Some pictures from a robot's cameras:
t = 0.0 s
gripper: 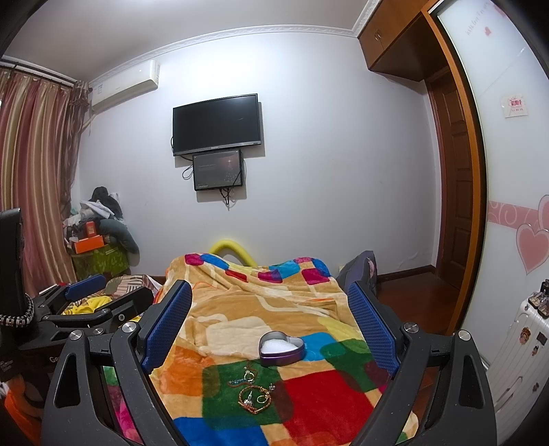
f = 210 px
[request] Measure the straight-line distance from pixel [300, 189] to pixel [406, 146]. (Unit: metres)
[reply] 1.1
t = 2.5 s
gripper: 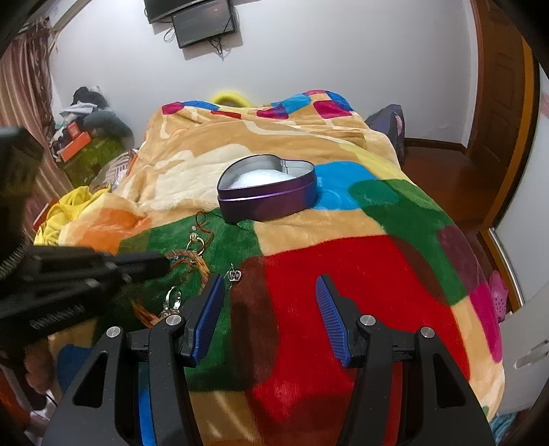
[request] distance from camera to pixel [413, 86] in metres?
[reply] 1.0
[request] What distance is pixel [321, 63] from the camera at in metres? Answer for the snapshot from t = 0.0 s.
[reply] 1.4
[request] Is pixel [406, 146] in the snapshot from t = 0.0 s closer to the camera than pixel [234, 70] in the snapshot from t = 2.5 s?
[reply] no
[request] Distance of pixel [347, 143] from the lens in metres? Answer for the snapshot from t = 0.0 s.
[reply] 1.6
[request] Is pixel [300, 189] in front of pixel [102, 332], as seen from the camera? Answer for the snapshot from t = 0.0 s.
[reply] no
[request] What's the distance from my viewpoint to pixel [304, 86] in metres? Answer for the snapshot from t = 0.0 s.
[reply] 1.5
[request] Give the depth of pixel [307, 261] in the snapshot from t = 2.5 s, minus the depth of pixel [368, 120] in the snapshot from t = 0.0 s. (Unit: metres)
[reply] -1.4
